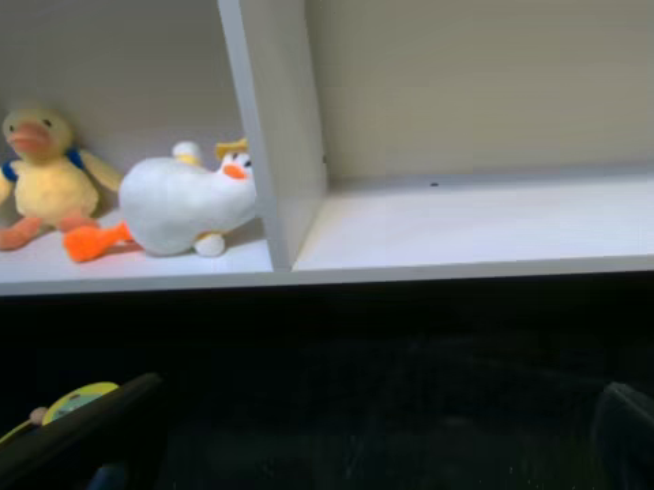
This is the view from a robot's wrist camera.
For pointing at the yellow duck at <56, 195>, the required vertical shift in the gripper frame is down.
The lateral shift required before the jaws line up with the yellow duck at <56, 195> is 30.6 centimetres left.
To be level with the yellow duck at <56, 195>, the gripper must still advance 30.2 centimetres.
